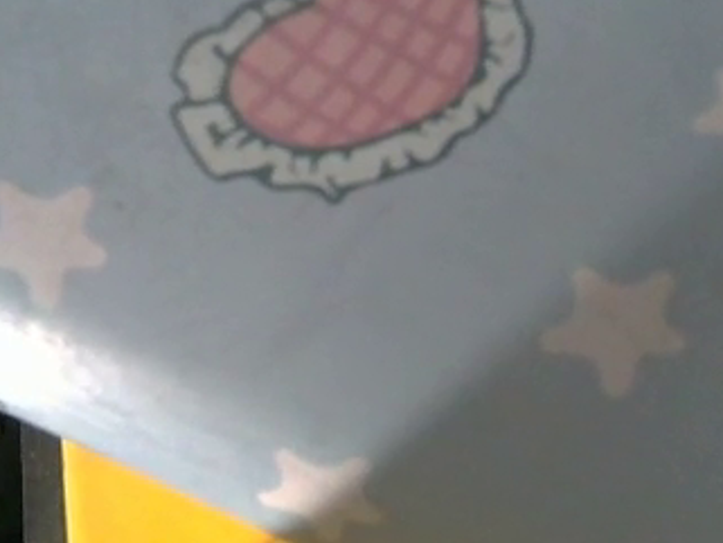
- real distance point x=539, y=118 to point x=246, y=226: 1.8 cm
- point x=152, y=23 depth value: 5.2 cm
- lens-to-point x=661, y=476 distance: 5.2 cm
